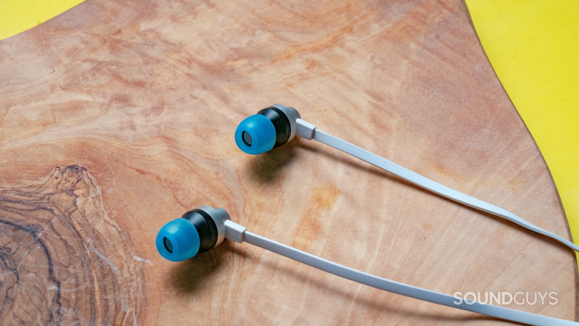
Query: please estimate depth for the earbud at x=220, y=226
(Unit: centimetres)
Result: The camera sees the earbud at x=220, y=226 at a depth of 16.5 centimetres.
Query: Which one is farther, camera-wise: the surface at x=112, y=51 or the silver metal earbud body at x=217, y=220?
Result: In terms of distance to the camera, between the surface at x=112, y=51 and the silver metal earbud body at x=217, y=220 the larger belongs to the surface at x=112, y=51.
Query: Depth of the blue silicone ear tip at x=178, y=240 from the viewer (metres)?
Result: The blue silicone ear tip at x=178, y=240 lies at roughly 0.153 metres from the camera.
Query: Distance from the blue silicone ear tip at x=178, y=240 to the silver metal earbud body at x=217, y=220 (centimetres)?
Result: The real-world distance between the silver metal earbud body at x=217, y=220 and the blue silicone ear tip at x=178, y=240 is approximately 1.6 centimetres.
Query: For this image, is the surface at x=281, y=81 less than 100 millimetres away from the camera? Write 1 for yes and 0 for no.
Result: 0
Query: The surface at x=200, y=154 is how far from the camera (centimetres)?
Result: The camera sees the surface at x=200, y=154 at a depth of 18.8 centimetres.
